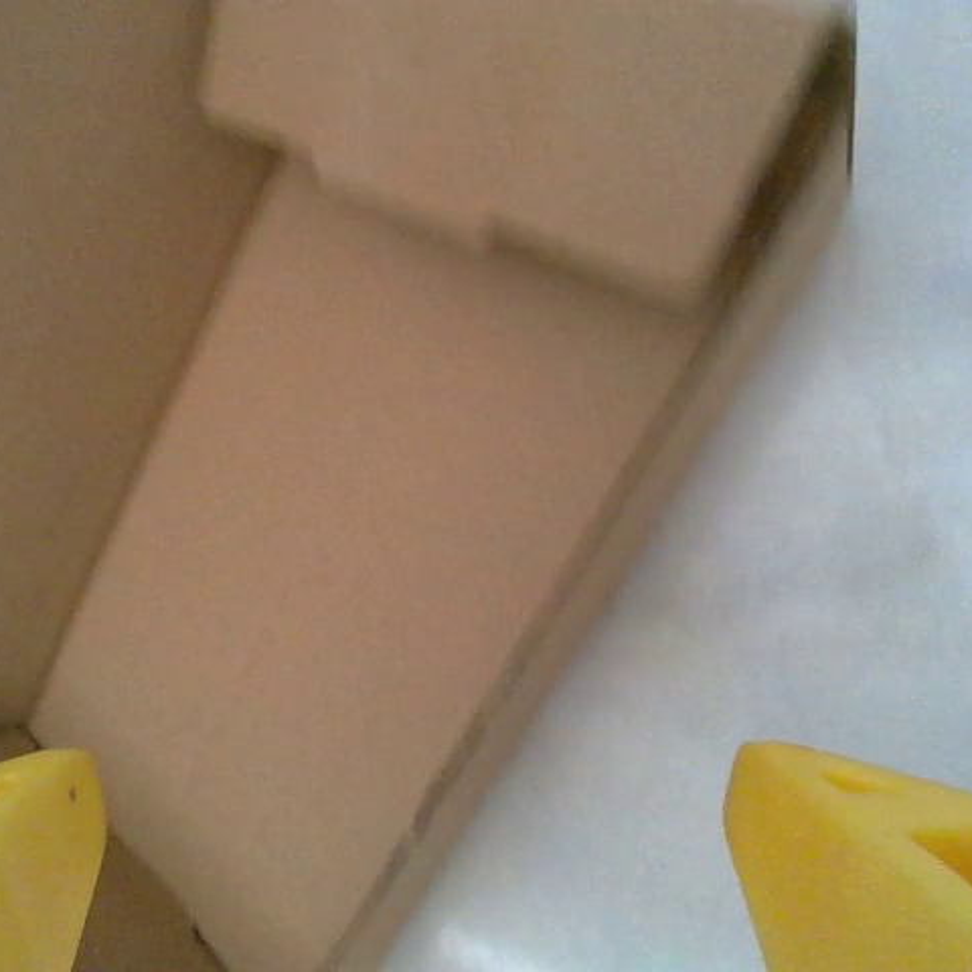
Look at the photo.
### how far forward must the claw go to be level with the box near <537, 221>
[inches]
3.8

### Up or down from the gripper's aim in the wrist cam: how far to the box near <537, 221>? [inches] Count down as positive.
-2.0

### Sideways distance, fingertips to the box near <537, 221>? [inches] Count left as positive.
-1.0

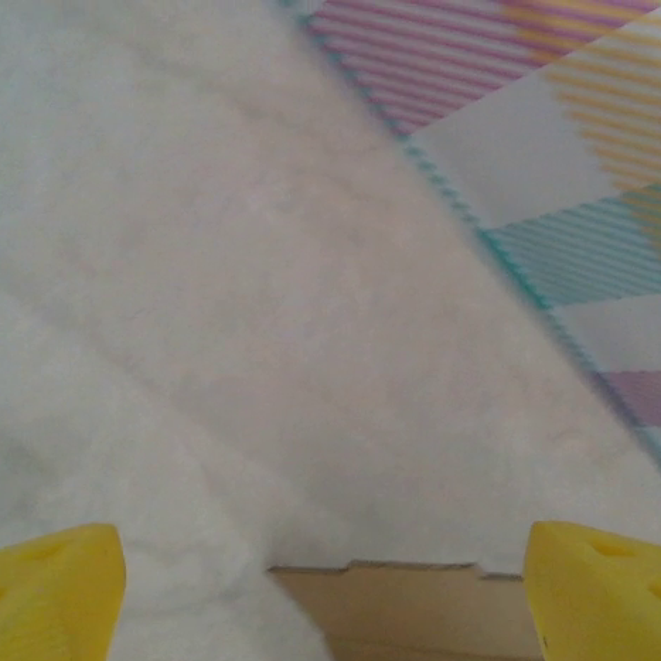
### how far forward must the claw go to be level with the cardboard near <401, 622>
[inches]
3.4

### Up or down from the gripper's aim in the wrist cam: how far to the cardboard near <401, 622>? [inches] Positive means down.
5.2

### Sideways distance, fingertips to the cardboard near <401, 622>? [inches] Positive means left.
-1.3

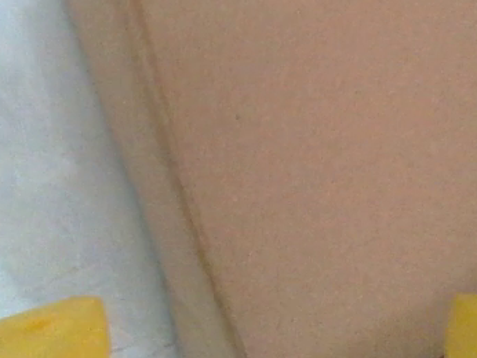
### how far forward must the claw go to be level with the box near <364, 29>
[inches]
4.5

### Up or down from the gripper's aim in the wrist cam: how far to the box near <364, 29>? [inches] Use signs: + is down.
-0.7

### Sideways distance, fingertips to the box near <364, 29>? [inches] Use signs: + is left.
-1.2

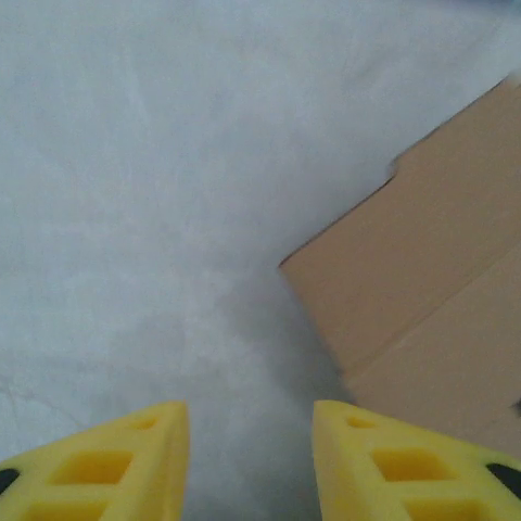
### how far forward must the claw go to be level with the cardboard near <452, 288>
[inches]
2.1

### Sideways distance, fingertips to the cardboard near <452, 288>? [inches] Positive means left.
-2.6

